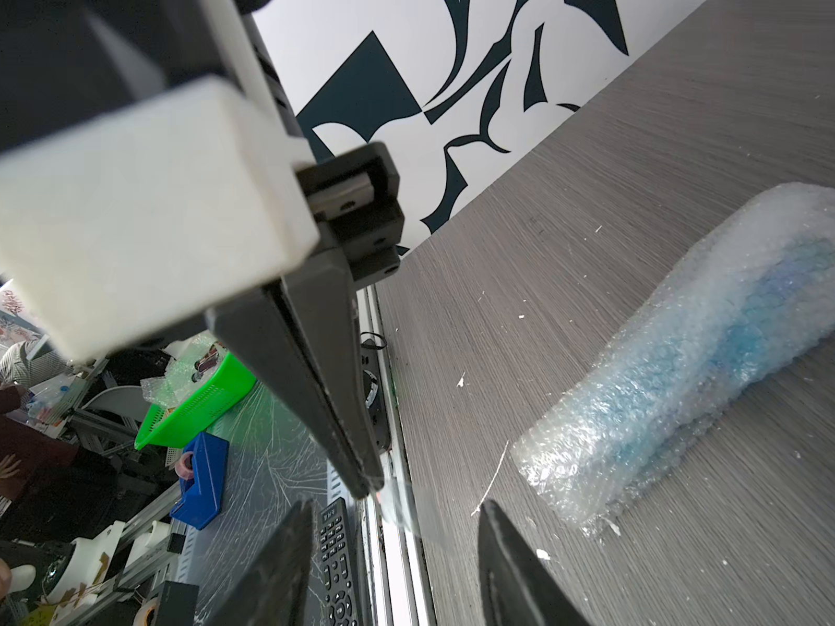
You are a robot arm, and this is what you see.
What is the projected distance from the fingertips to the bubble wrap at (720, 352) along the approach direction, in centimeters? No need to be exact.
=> 14 centimeters
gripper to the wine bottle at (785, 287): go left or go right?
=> right
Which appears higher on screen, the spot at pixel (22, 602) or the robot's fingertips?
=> the robot's fingertips
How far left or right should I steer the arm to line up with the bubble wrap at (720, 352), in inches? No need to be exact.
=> right: 9 inches
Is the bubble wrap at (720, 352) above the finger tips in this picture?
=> yes
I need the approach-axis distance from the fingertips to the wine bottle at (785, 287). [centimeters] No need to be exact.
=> 16 centimeters
